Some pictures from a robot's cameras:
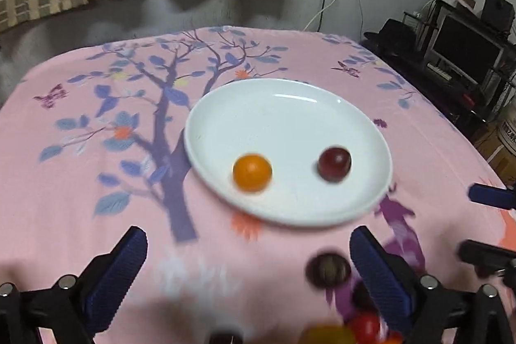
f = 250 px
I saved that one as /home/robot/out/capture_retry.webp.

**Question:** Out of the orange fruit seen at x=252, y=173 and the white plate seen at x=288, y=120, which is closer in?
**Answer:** the orange fruit

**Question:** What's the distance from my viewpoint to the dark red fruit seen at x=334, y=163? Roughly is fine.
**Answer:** 264 millimeters

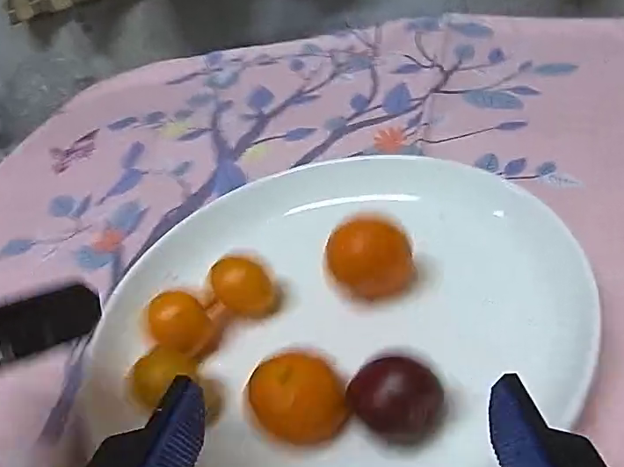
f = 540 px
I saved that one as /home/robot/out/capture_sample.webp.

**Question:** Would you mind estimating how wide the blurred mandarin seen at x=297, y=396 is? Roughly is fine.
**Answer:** 41 millimeters

